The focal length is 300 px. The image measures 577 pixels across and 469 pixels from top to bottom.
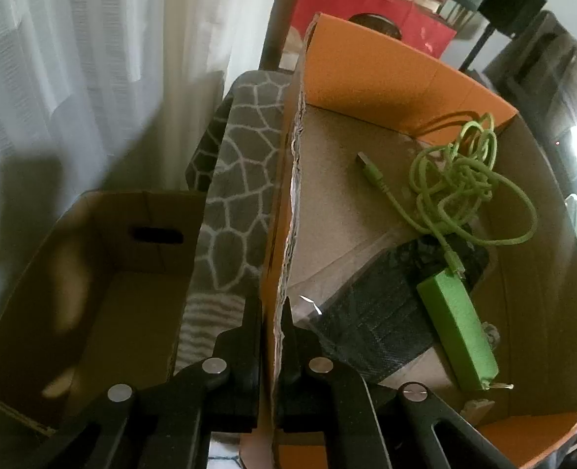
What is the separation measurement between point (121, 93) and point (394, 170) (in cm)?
28.0

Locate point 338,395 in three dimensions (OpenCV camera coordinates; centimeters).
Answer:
(1.3, 4.0, 6.8)

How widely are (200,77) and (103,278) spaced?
31.8cm

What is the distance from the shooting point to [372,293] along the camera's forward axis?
0.656 ft

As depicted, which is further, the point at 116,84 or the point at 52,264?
the point at 52,264

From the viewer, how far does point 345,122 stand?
27.2cm

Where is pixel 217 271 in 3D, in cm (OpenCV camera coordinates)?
(-4.4, 2.3, 18.4)

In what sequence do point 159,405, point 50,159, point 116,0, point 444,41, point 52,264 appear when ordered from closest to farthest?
1. point 159,405
2. point 116,0
3. point 50,159
4. point 52,264
5. point 444,41

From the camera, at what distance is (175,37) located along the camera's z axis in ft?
0.755

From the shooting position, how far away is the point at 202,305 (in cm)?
17.3

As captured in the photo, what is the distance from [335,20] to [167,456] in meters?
0.268

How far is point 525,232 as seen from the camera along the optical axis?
225 mm

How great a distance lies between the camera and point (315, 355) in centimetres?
8.6

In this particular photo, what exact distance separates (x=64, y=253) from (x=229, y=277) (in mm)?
268

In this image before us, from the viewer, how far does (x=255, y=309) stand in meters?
0.105

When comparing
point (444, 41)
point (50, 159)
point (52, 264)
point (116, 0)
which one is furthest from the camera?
point (444, 41)

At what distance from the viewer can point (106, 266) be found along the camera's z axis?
1.297 feet

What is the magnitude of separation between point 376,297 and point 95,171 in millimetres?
357

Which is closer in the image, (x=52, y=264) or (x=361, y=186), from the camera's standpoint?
(x=361, y=186)

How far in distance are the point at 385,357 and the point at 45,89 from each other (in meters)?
0.351

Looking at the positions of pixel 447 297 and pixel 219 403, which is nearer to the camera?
pixel 219 403

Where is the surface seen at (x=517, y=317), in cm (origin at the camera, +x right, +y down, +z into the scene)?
(20.9, 7.5, 21.1)

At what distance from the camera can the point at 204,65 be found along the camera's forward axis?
261 mm
